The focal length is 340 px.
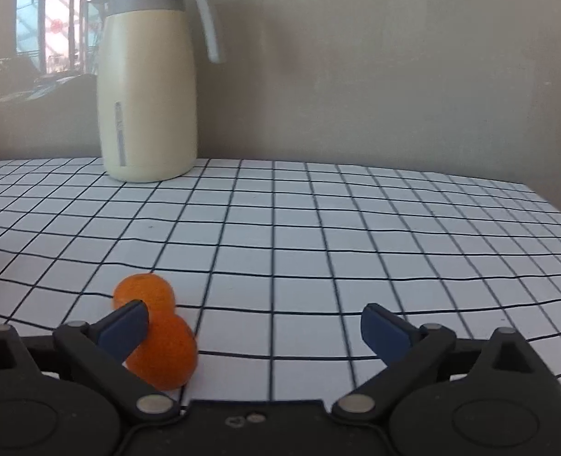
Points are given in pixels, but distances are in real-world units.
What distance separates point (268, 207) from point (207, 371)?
21.4 centimetres

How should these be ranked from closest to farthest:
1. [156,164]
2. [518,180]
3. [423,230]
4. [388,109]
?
[423,230], [156,164], [388,109], [518,180]

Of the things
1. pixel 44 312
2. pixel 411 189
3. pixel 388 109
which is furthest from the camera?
pixel 388 109

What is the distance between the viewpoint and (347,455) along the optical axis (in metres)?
0.045

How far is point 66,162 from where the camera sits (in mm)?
463

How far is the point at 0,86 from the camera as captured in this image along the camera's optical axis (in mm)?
445

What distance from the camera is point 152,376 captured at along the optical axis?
12.9 centimetres

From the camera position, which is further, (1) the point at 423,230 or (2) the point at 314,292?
(1) the point at 423,230

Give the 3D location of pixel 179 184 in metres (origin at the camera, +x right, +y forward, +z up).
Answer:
(-0.123, 0.406, 0.054)

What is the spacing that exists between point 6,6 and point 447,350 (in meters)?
0.756

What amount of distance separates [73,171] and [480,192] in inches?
23.99

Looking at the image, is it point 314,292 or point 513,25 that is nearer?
point 314,292

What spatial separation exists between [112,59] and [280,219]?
27.4cm

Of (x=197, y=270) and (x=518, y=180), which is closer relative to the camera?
(x=197, y=270)

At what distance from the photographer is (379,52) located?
1.485 feet

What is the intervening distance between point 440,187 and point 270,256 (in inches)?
12.13

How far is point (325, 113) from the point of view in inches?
19.53

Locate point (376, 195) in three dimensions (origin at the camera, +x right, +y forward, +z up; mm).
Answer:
(119, 415, 40)

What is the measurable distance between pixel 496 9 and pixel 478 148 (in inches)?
9.98

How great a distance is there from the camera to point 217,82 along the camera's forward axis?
1.545 ft

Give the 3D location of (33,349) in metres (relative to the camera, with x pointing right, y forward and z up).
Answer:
(-0.065, 0.070, -0.033)

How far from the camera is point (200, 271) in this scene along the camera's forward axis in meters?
0.259

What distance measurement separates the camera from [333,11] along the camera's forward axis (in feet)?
1.397
